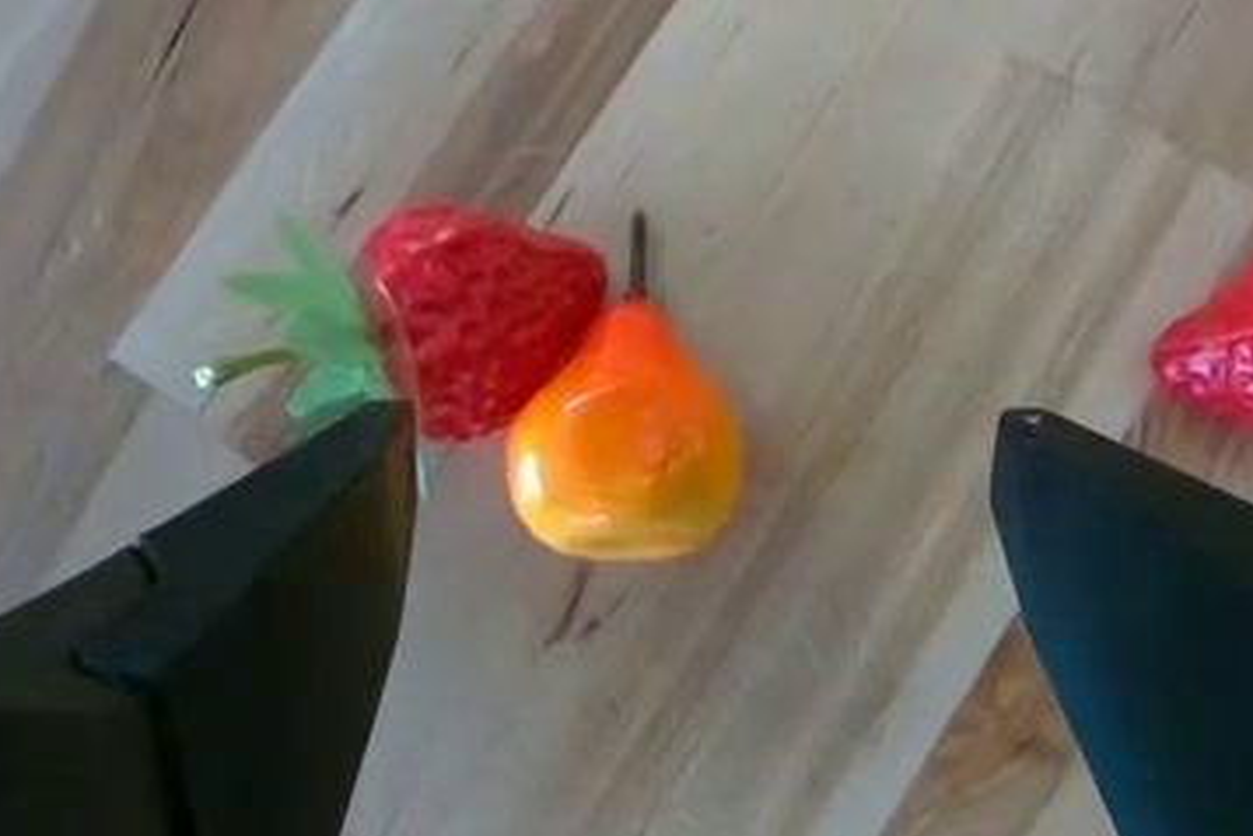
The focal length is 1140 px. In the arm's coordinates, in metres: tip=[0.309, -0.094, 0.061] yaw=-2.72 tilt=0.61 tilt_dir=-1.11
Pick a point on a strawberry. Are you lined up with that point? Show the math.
Strawberry: at (467, 316)
Spot straight below the gripper: (687, 488)
Gap right in the image ≈ -0.028 m
Gap up in the image ≈ 0.021 m
Image right, in the arm's axes = (cos(yaw), sin(yaw)) = (cos(-2.72), sin(-2.72)) = (-0.912, -0.409)
Image up, in the arm's axes = (-sin(yaw), cos(yaw)) = (0.409, -0.912)
Move = gap right × image right + gap up × image up = -0.028 × (-0.912, -0.409) + 0.021 × (0.409, -0.912) = (0.034, -0.008) m
Goal = tip + move = (0.309, -0.094) + (0.034, -0.008) = (0.343, -0.102) m
Distance to move = √(0.034² + (-0.008)²) = 0.035 m
Lined up (within 0.02 m)? 0.035 ≥ 0.02, so no
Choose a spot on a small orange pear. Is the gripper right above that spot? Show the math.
Small orange pear: at (624, 438)
Spot straight below the gripper: (687, 488)
Gap right in the image ≈ -0.007 m
Gap up in the image ≈ 0.006 m
Image right, in the arm's axes = (cos(yaw), sin(yaw)) = (cos(-2.72), sin(-2.72)) = (-0.912, -0.409)
Image up, in the arm's axes = (-sin(yaw), cos(yaw)) = (0.409, -0.912)
Move = gap right × image right + gap up × image up = -0.007 × (-0.912, -0.409) + 0.006 × (0.409, -0.912) = (0.009, -0.003) m
Goal = tip + move = (0.309, -0.094) + (0.009, -0.003) = (0.318, -0.097) m
Distance to move = √(0.009² + (-0.003)²) = 0.009 m
Lined up (within 0.02 m)? 0.009 < 0.02, so yes
